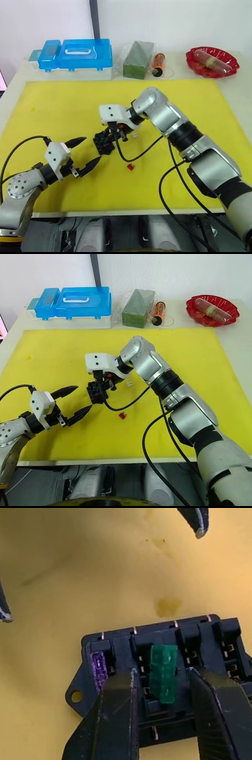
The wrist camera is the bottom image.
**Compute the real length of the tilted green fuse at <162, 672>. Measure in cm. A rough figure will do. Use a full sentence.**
The longest visible dimension of the tilted green fuse at <162, 672> is 2 centimeters.

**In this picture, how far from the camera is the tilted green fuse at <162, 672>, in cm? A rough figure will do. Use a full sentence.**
Relative to the camera, the tilted green fuse at <162, 672> sits at a depth of 11 centimeters.

